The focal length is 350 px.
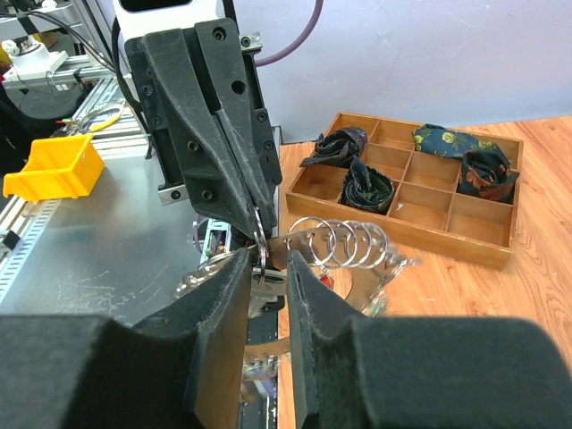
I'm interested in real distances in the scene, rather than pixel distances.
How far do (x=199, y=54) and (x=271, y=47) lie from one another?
54.2 cm

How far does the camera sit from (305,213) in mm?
609

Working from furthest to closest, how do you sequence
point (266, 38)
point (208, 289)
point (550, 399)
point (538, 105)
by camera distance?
point (538, 105), point (266, 38), point (208, 289), point (550, 399)

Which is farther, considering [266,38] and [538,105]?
[538,105]

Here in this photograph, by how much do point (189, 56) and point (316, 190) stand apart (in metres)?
0.479

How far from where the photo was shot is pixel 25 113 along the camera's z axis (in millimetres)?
1430

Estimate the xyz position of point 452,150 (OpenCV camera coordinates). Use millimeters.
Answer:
(288, -105, 587)

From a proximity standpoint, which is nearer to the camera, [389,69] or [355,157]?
[355,157]

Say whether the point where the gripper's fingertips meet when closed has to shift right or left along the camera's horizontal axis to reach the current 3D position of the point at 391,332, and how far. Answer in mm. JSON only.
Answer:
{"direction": "right", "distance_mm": 17}

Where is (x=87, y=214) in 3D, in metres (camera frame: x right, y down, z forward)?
(-0.392, 0.005, 0.690)

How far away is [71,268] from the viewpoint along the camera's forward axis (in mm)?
602

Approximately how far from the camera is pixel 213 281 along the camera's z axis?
10.5 cm

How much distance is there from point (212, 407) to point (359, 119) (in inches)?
27.71

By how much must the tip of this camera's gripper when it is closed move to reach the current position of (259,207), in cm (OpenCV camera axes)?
(-0.4, -2.1, 0.0)

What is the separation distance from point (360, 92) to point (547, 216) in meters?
0.416

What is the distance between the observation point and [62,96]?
118.3 centimetres

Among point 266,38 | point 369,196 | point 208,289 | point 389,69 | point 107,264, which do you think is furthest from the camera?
point 389,69

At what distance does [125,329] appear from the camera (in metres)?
0.040

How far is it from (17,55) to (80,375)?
56.42 inches

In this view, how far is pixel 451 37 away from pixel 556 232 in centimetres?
39.9

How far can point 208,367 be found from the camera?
71 millimetres

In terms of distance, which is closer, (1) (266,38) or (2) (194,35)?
(2) (194,35)

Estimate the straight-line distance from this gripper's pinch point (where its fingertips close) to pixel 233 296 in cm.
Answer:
4.9

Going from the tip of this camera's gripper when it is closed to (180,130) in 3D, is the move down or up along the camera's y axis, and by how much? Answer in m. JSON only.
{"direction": "up", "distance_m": 0.065}

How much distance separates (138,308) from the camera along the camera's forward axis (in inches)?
20.94

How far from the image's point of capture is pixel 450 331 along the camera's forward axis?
1.29 inches

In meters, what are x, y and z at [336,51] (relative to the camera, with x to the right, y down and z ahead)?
(0.105, -0.317, 0.681)
